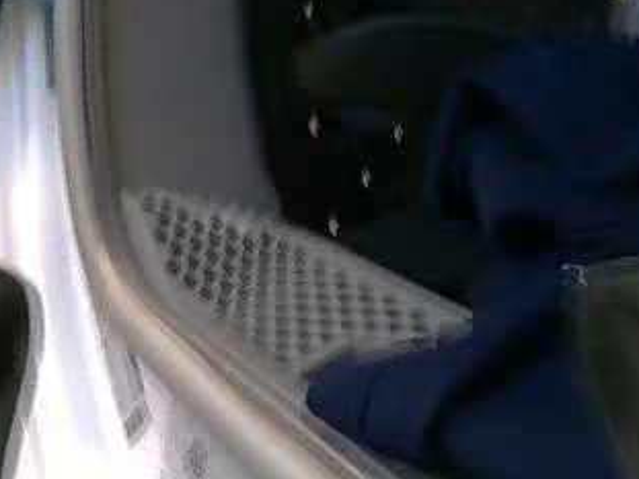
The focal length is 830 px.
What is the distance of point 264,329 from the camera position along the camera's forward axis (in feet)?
0.78

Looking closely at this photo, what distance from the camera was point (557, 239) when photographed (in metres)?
0.19

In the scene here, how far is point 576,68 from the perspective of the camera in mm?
209

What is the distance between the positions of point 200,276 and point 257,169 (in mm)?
117

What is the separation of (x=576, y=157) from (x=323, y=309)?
0.09 metres

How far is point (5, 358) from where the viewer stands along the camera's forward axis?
0.08 m

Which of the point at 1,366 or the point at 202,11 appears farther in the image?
the point at 202,11

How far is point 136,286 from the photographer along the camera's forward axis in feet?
0.84

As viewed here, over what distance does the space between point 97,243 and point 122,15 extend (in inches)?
3.69

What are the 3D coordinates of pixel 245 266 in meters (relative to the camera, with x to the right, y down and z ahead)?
(-0.024, 0.009, 0.270)

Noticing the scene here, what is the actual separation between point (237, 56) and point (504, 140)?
0.17 metres

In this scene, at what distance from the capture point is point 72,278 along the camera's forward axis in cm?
29.0

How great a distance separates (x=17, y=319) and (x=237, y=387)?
0.429 feet

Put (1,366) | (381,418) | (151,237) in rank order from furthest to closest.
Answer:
(151,237), (381,418), (1,366)

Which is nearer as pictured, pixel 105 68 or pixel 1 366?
pixel 1 366

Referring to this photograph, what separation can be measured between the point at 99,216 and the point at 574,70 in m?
0.15

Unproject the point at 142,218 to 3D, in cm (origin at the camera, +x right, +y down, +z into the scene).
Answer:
(-5.9, -0.7, 27.6)

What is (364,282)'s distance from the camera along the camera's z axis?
0.860 feet

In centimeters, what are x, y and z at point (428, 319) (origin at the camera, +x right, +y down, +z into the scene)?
(3.0, 2.3, 24.1)

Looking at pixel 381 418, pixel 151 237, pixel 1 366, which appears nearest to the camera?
pixel 1 366

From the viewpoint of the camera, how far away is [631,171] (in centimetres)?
18.8

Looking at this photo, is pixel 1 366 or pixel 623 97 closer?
pixel 1 366

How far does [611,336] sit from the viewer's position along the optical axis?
0.10 meters
